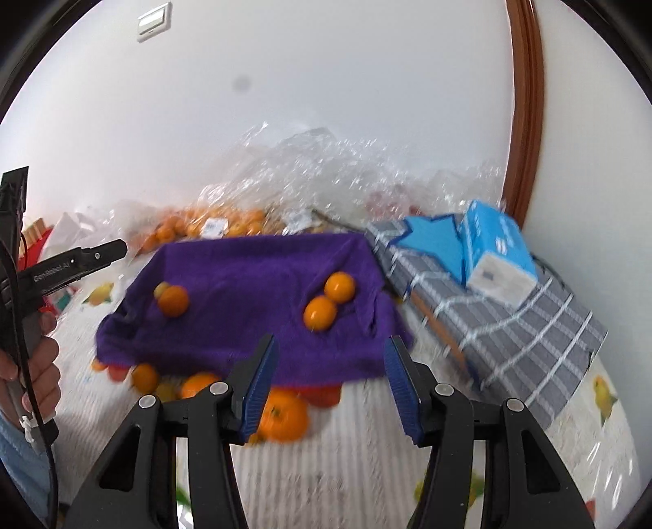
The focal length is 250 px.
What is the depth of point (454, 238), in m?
0.343
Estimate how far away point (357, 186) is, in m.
0.437
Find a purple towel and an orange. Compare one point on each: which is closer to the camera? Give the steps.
Purple towel: pixel (250, 287), depth ≈ 31.3 cm
Orange: pixel (320, 313), depth ≈ 24.5 cm
Comparison: 24.5 < 31.3
Answer: orange
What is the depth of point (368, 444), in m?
0.167
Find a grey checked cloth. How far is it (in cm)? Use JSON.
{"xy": [533, 353], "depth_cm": 19.6}
